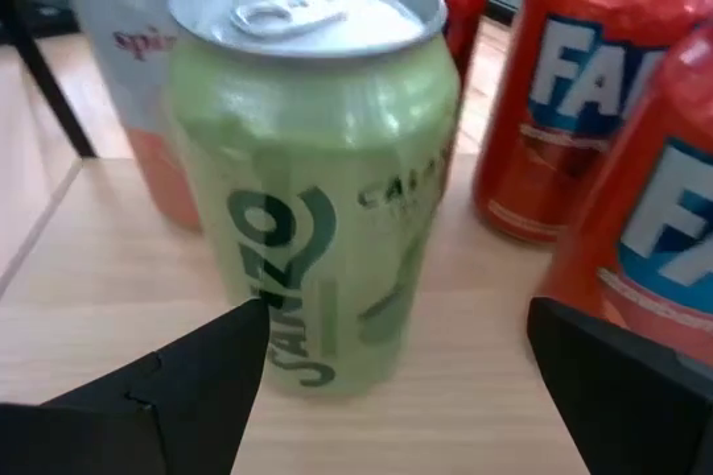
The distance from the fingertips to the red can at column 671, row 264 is 0.066 meters.
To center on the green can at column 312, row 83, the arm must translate left.
